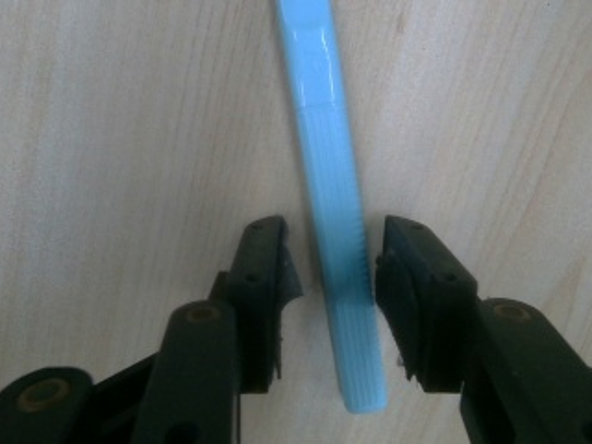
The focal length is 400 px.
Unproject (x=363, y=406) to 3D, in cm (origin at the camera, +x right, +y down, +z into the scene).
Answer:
(2.1, 5.8, 12.5)

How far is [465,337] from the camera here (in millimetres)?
71

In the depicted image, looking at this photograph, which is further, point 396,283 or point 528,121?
point 528,121

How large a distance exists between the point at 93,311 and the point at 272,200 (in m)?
0.061

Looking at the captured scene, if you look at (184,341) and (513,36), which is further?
(513,36)

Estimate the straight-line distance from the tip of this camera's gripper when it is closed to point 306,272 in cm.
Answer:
1.1

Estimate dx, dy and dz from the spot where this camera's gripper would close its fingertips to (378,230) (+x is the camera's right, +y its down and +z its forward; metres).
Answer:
(0.015, -0.004, 0.003)

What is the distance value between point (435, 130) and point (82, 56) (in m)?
0.093

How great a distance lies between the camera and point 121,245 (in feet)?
0.365

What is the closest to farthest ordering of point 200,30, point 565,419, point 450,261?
point 565,419 < point 450,261 < point 200,30

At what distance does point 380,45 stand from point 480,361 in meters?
0.078

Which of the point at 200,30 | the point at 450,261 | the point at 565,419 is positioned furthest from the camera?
the point at 200,30

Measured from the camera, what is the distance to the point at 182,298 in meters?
0.116

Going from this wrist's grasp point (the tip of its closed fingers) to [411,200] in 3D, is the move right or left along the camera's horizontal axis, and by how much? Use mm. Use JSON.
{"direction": "right", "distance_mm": 24}

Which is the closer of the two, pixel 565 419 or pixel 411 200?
pixel 565 419

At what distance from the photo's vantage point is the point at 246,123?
0.105 meters

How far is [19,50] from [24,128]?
0.061ft

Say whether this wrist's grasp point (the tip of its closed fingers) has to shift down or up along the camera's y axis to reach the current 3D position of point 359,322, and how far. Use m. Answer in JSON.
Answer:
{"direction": "down", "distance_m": 0.023}

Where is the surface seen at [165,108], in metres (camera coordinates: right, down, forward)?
(-0.034, -0.029, 0.103)

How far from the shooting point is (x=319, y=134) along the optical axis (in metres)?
0.101

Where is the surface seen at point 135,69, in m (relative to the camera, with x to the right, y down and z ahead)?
(-0.040, -0.038, 0.100)

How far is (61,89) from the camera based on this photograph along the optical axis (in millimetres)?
100

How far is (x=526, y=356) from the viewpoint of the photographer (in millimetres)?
57

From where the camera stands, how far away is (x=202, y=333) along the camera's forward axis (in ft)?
0.206

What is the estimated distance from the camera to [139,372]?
0.065 m

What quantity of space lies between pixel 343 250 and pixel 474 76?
0.058 m
